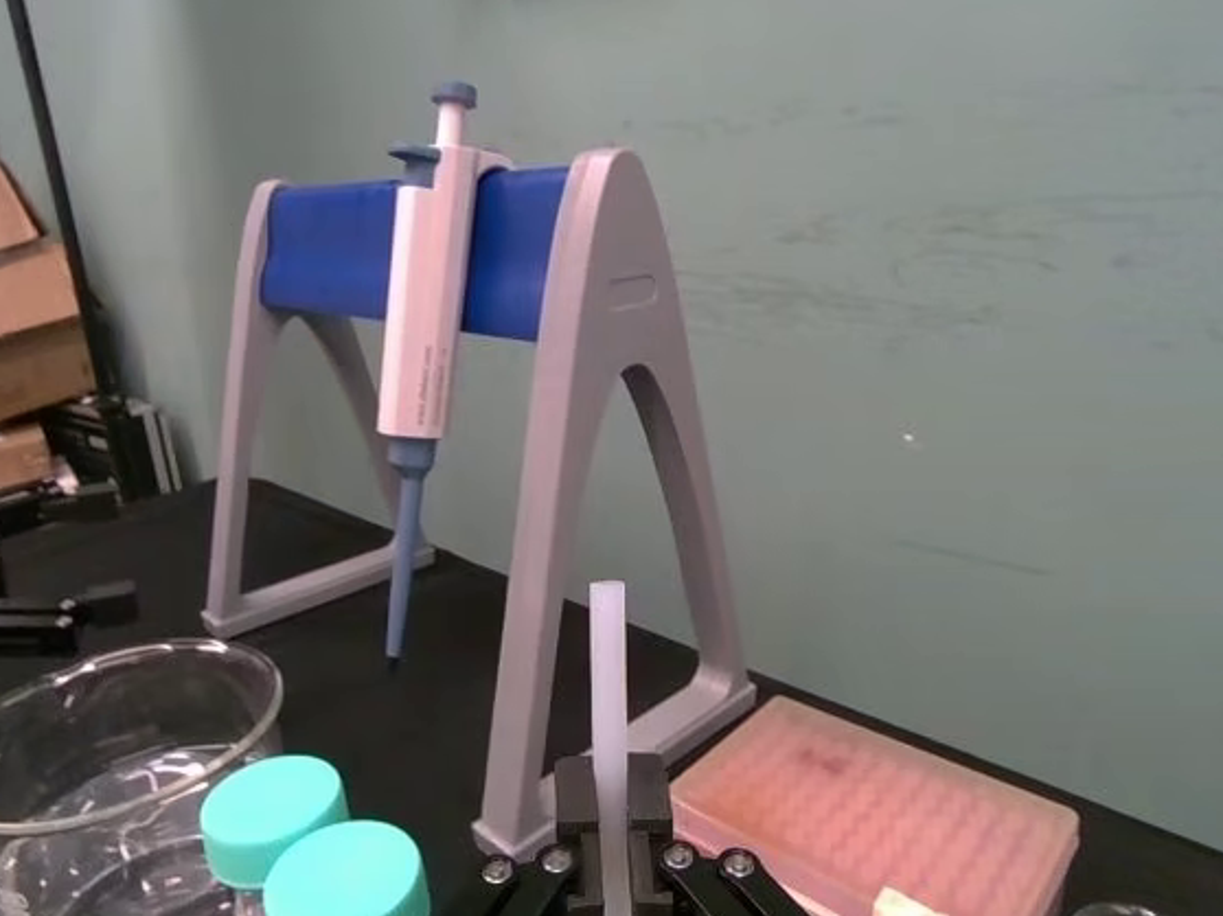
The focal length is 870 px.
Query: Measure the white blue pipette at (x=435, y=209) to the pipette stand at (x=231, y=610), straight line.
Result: about 31.7 centimetres
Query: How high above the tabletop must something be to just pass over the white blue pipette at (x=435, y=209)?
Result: about 27.6 centimetres
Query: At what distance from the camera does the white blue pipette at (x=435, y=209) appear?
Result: about 34.5 centimetres
